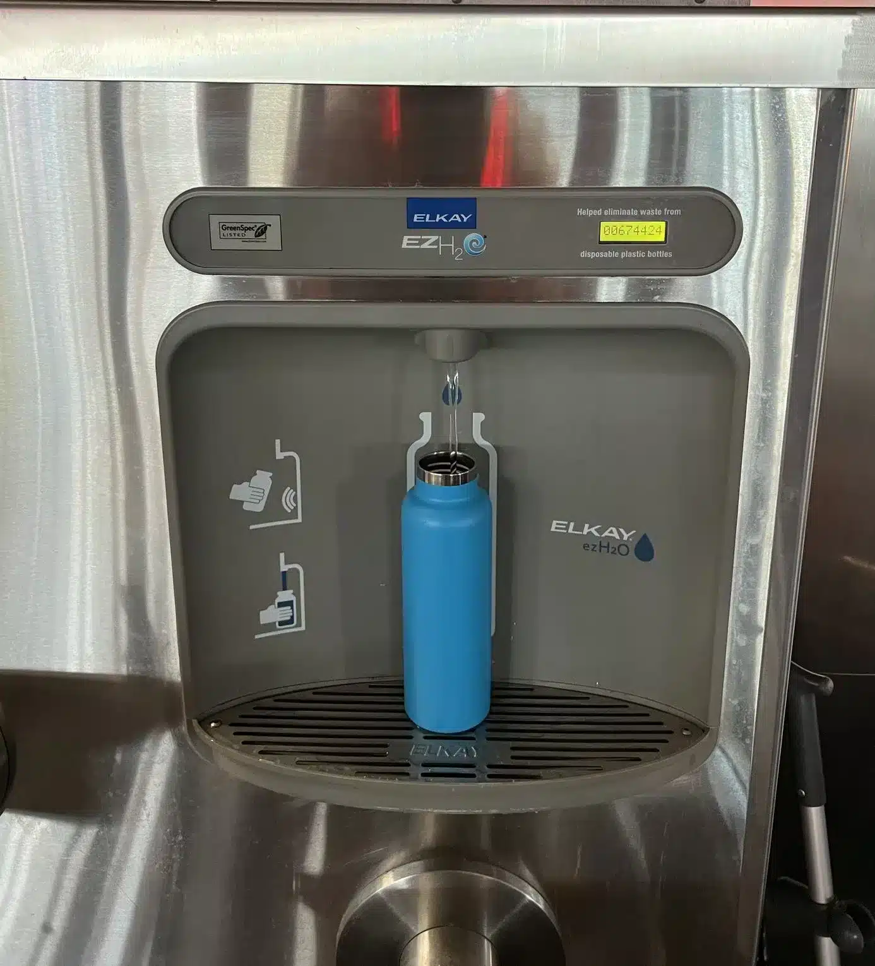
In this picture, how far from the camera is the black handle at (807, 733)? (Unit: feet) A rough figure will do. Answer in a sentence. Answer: The image puts the black handle at (807, 733) at a depth of 5 ft.
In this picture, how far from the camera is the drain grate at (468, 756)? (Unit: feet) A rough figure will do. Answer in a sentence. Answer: The image puts the drain grate at (468, 756) at a depth of 4 ft.
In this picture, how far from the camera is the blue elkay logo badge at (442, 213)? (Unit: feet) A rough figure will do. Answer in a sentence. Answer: The image puts the blue elkay logo badge at (442, 213) at a depth of 4 ft.
